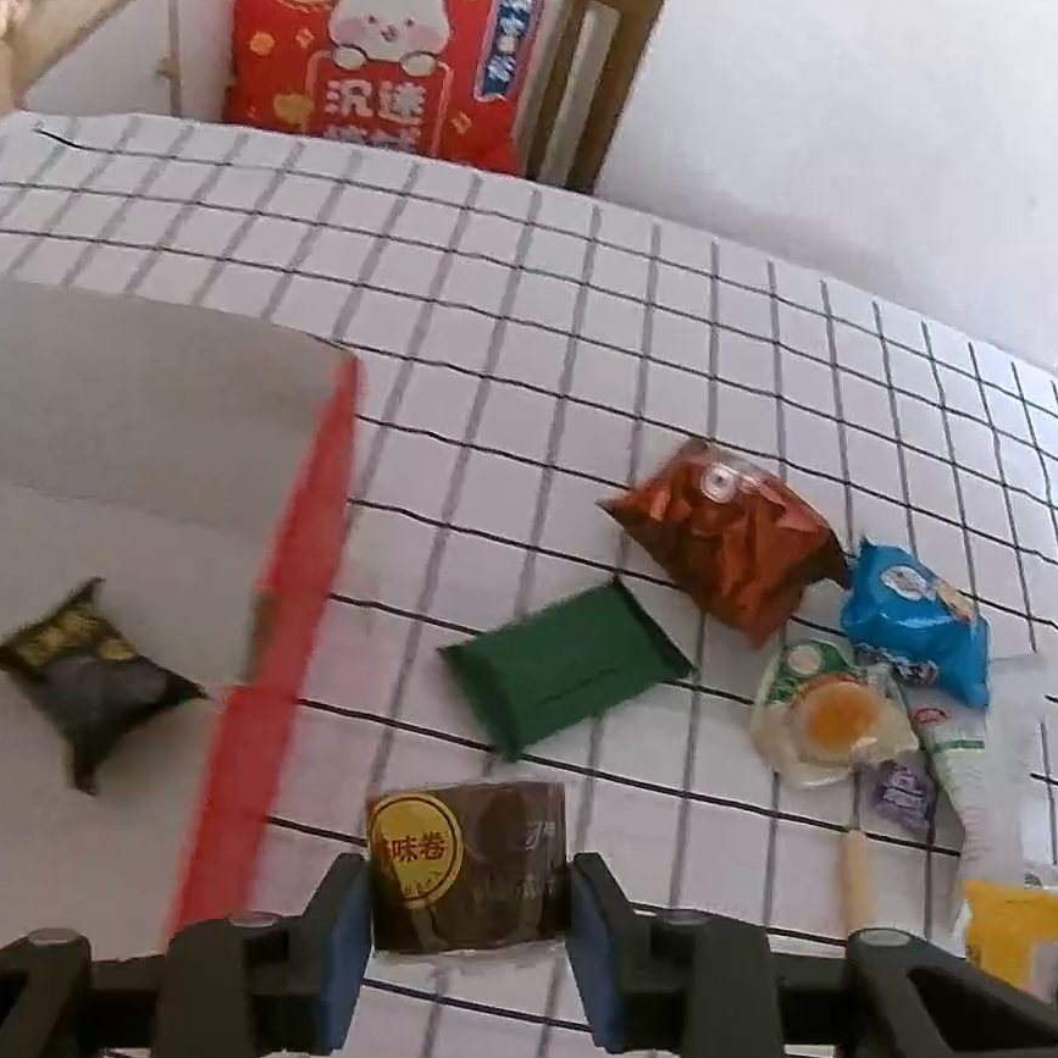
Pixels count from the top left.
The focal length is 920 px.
Prompt: If someone accidentally deleted half the image and the dark brown snack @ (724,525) vanished, which half went, right or left?
A: left
B: right
Response: B

Prompt: Would tapping the dark brown snack from the right move it closer to the middle of the image?
A: yes
B: no
Response: A

